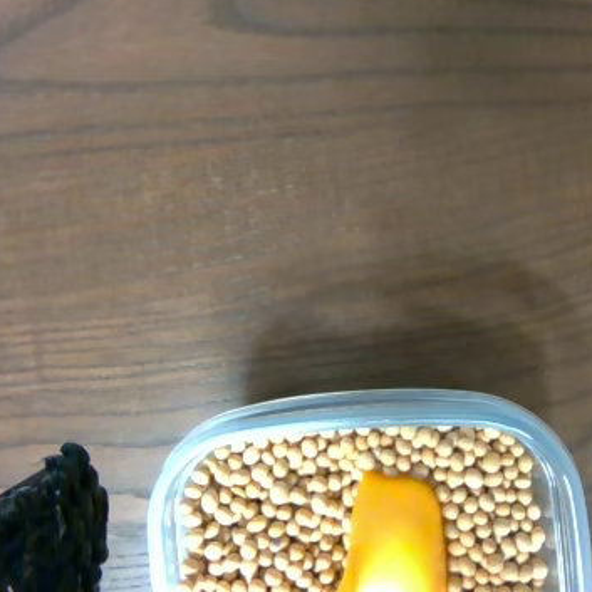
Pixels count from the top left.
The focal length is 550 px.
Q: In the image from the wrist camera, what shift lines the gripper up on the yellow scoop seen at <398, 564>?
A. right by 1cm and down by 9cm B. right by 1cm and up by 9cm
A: A.
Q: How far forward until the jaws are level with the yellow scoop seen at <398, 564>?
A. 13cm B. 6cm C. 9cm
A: B.
